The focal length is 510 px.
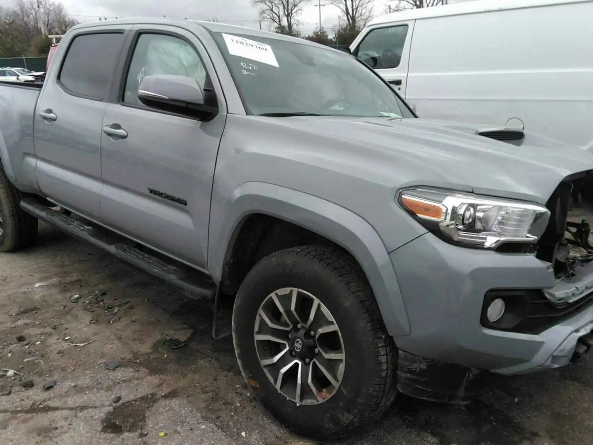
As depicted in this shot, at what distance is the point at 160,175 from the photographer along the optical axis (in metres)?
2.77

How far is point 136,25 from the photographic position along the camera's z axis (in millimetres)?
3272

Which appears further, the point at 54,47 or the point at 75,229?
the point at 54,47

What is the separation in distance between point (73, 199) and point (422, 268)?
8.94 feet

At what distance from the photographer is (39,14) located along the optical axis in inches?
2635

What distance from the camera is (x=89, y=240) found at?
3473mm

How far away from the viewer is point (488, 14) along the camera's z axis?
5.66 m

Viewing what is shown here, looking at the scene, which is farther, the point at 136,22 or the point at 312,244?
the point at 136,22

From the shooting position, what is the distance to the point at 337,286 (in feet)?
6.47

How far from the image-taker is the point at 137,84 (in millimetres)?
3156

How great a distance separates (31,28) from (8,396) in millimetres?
74456

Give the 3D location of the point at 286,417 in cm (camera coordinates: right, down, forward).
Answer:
(-4, 86, 224)

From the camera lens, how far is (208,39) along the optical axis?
278cm

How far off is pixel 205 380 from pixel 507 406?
1.53 metres

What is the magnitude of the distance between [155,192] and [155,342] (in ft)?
3.12

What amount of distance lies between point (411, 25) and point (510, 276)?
540cm

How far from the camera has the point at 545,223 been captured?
1870mm

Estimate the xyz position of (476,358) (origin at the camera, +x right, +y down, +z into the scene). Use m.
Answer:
(0.64, 0.48, 1.81)

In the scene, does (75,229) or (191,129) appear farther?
(75,229)

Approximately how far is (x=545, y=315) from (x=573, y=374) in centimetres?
112

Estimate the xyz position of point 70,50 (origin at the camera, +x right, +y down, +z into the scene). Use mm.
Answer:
(-1693, -1288, 3879)

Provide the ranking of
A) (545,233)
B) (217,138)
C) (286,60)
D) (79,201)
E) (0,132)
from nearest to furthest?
1. (545,233)
2. (217,138)
3. (286,60)
4. (79,201)
5. (0,132)

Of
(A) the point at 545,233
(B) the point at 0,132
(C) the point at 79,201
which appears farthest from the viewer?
(B) the point at 0,132
